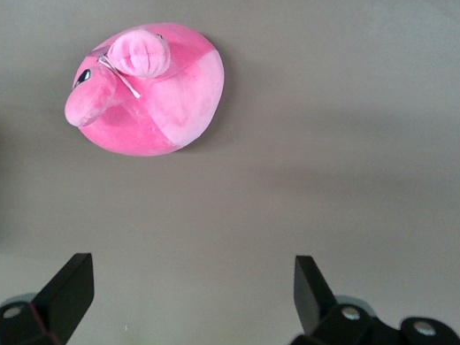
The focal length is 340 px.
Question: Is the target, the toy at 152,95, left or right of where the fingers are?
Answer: left

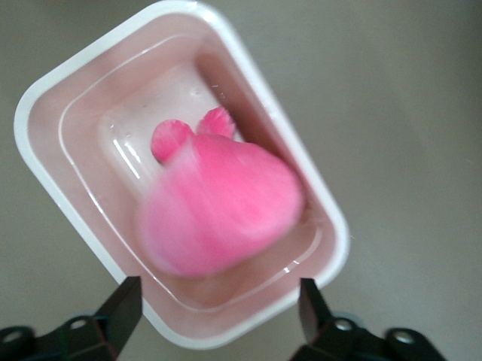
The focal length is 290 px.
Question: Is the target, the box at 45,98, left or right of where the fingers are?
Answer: left

